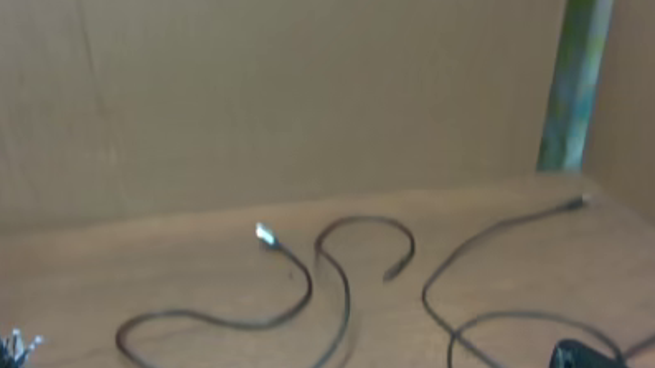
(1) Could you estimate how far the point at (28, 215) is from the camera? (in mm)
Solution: Approx. 788 millimetres.
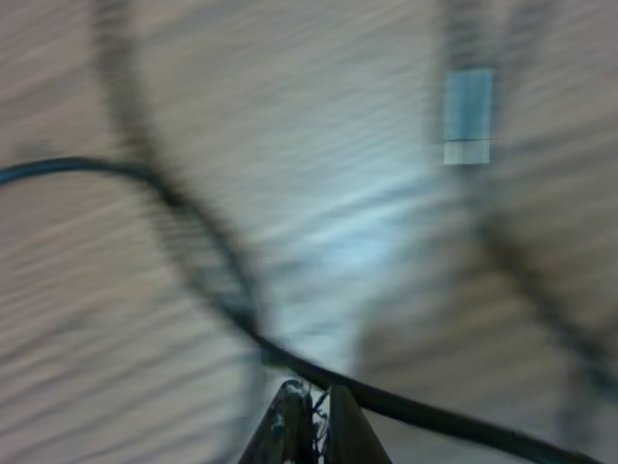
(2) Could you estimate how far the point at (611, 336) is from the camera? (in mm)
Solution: Approx. 131 millimetres.
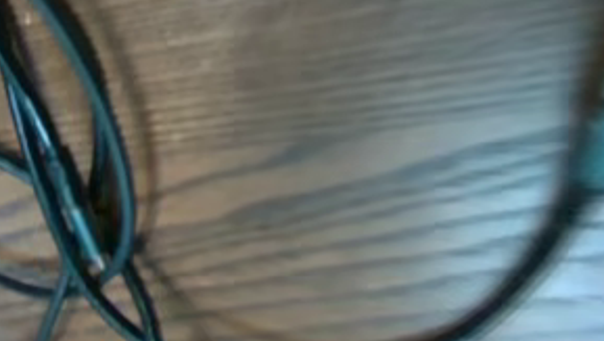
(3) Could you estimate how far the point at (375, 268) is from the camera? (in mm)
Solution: Approx. 184 millimetres.
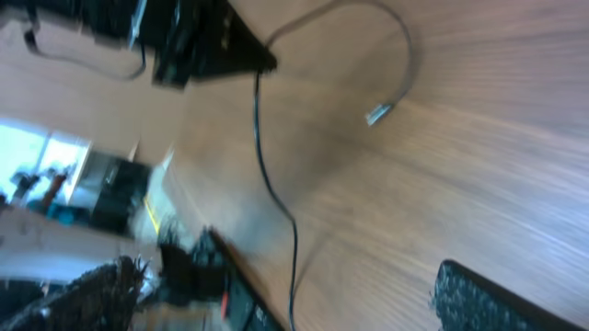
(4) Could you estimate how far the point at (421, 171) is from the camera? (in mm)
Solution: Approx. 351 millimetres.
